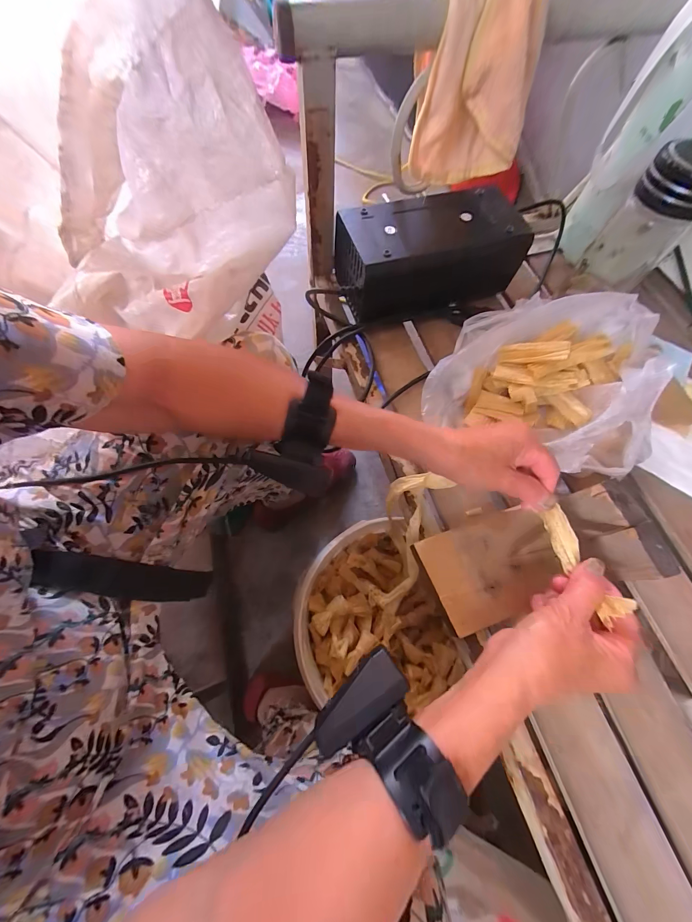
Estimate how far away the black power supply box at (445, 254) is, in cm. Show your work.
Edges: (334, 269), (533, 238)
Physical size ≈ 25.4 cm
Size in the image = sqrt((533 - 334)^2 + (269 - 238)^2) = 201 px
Focal length ≈ 330 px
Depth = focal length * physical size / size in the image = 330 * 25.4 / 201 = 41.7 cm
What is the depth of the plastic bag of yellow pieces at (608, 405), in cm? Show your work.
Edges: (425, 383), (668, 383)
Physical size ≈ 26.6 cm
Size in the image = 668 - 425 = 243 px
Depth = focal length * physical size / size in the image = 330 * 26.6 / 243 = 36.1 cm
